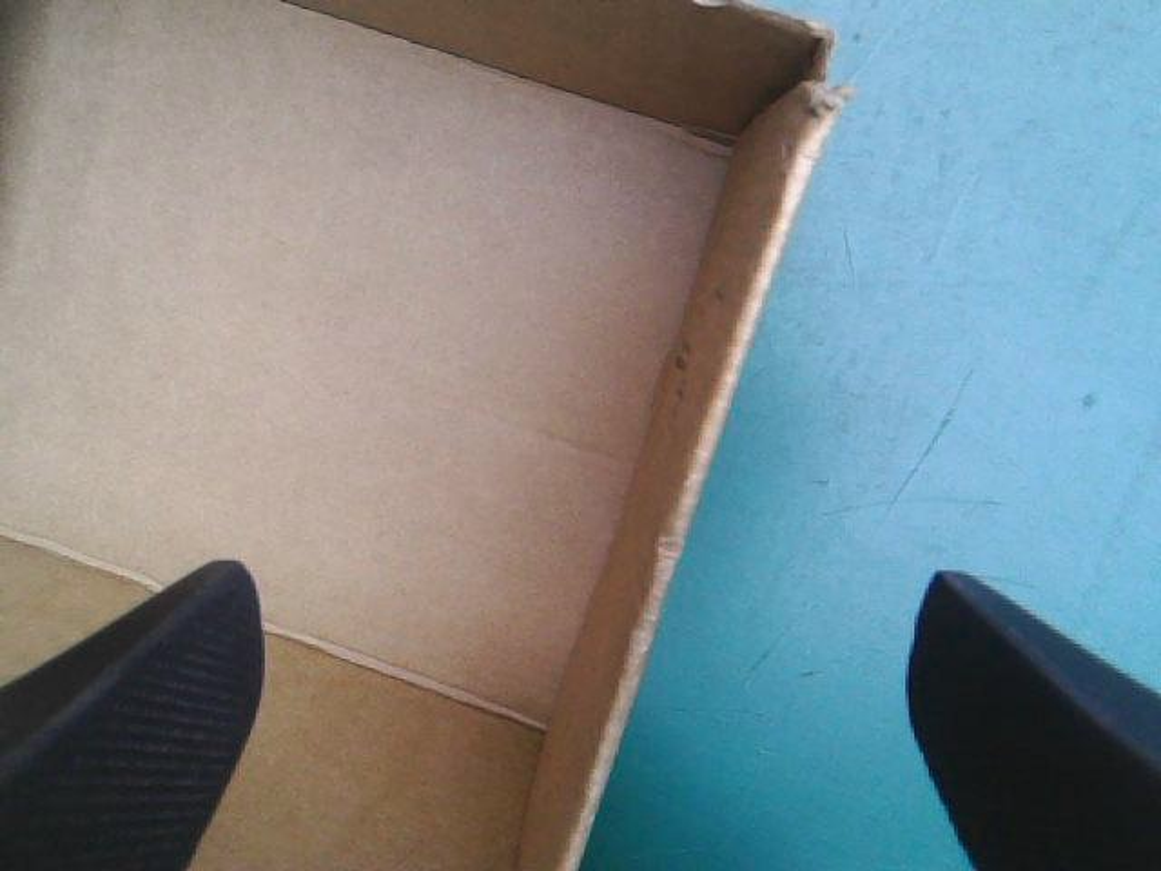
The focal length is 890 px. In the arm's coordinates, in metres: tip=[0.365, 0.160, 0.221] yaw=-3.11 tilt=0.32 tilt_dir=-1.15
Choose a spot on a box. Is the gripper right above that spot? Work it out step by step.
Box: pixel (385, 285)
Spot straight below the gripper: (635, 492)
Error right in the picture ≈ -0.075 m
Error up in the picture ≈ 0.052 m
Picture right, in the arm's axes = (cos(yaw), sin(yaw)) = (cos(-3.11), sin(-3.11)) = (-1.000, -0.032)
Picture up, in the arm's axes = (-sin(yaw), cos(yaw)) = (0.032, -1.000)
Move = error right × picture right + error up × picture up = -0.075 × (-1.000, -0.032) + 0.052 × (0.032, -1.000) = (0.077, -0.050) m
Target = tip + move = (0.365, 0.160) + (0.077, -0.050) = (0.442, 0.110) m
Distance to move = √(0.077² + (-0.050)²) = 0.092 m
Lined up (within 0.02 m)? 0.092 ≥ 0.02, so no
